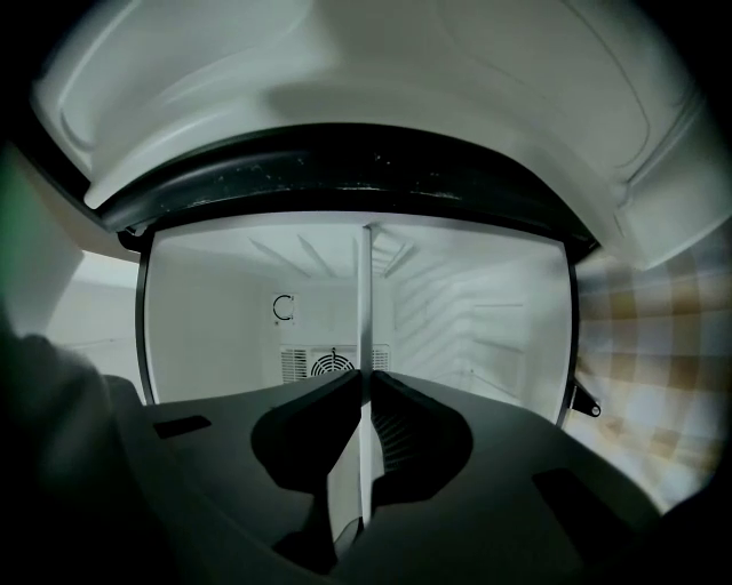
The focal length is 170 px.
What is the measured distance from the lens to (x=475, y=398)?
0.206 ft

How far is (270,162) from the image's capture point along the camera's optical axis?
2.73 inches

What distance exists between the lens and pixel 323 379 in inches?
3.34

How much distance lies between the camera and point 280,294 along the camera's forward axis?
0.879 ft

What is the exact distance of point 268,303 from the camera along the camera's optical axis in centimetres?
26.4

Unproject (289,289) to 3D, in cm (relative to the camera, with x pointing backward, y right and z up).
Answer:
(-26.9, -12.8, -0.1)

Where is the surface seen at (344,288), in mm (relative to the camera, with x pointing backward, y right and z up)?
(-272, -37, 1)

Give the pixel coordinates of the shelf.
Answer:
(364, 303)

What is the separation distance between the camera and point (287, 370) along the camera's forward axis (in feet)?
0.851

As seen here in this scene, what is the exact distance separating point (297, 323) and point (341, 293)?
0.089 metres

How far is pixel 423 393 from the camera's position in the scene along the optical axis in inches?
2.82

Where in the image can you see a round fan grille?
(333, 365)

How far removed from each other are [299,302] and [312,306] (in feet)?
0.079

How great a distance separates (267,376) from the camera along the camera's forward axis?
24.8 centimetres
